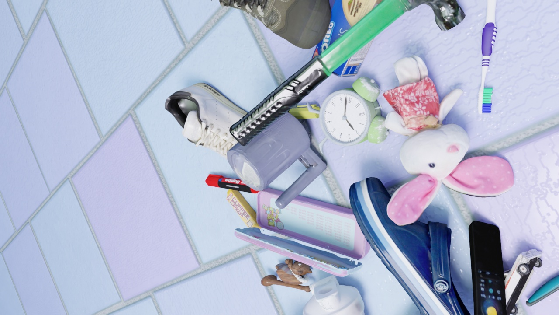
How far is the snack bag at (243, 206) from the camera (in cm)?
75.1
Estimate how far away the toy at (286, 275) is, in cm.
70.2
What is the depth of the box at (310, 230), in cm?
63.8
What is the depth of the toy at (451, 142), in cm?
48.8
